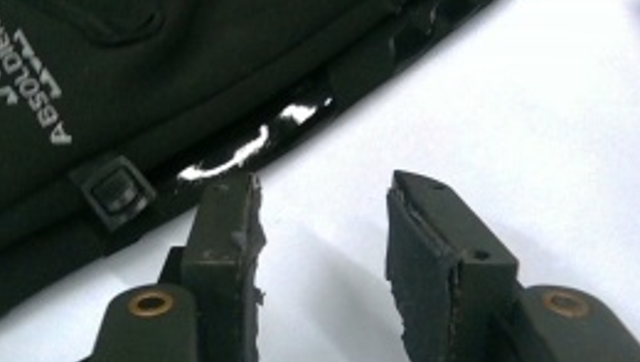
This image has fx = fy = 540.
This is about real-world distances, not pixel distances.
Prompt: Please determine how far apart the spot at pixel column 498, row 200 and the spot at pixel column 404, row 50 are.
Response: About 5.2 centimetres, straight-line.

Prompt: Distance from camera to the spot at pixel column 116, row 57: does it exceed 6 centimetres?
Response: yes

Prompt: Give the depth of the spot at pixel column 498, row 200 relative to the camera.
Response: It's about 14.2 centimetres away.

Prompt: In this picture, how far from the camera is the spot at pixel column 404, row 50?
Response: Roughly 16.2 centimetres from the viewpoint.

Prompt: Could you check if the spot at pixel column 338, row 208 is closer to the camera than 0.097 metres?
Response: no

